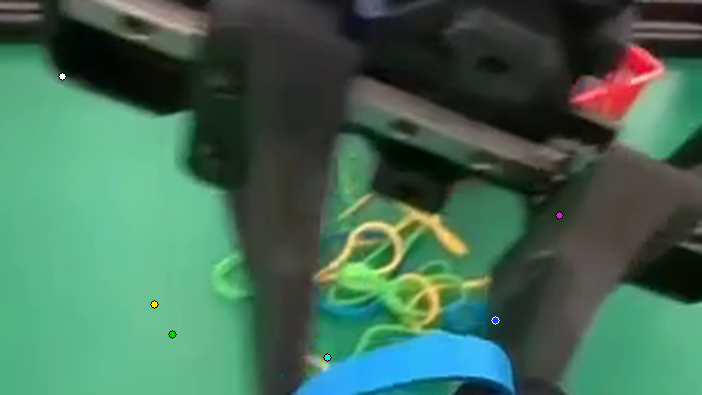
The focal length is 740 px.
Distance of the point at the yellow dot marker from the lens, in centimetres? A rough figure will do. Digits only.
38
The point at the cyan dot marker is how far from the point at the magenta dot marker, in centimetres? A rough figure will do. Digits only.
22
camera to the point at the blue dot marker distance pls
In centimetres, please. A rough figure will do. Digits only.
17
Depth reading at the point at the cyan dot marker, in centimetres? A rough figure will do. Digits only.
36
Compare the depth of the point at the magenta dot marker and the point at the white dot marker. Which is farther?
point at the white dot marker
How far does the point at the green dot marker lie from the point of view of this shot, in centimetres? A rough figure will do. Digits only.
37
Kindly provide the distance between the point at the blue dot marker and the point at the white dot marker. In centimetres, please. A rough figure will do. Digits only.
12
